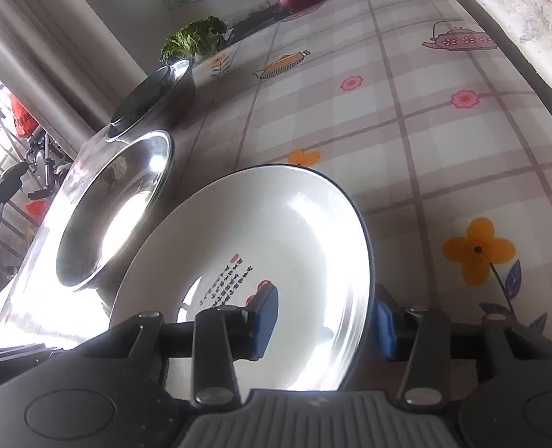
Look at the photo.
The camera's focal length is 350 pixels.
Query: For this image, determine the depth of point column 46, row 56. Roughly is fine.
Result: ~135 cm
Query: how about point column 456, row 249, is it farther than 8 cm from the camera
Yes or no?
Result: yes
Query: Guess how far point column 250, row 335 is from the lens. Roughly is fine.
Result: ~10 cm
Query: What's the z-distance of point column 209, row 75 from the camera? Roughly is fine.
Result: ~51 cm
